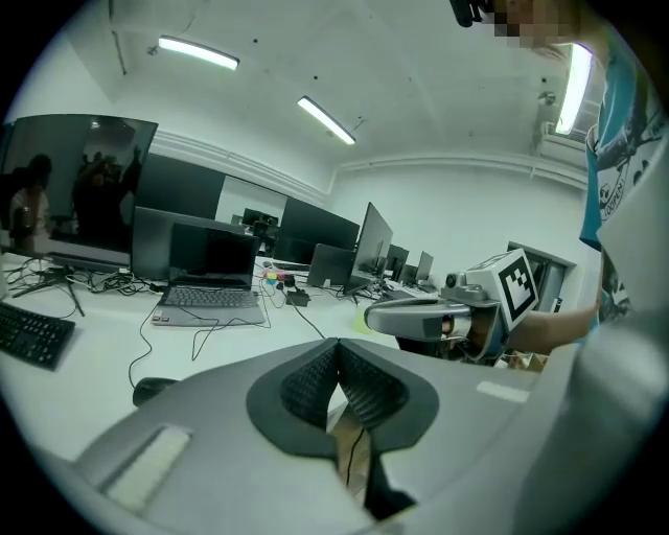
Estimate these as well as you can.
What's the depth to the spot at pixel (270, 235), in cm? The camera is 278.0 centimetres from the spot at pixel (270, 235).
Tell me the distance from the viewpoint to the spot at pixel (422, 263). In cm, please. 183.1 centimetres from the camera.
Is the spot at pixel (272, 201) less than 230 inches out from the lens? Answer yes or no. yes
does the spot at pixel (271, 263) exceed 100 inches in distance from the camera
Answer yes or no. no
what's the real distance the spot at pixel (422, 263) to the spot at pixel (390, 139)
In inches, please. My estimate is 98.9 inches.
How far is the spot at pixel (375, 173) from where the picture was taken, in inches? Around 118.8 inches.
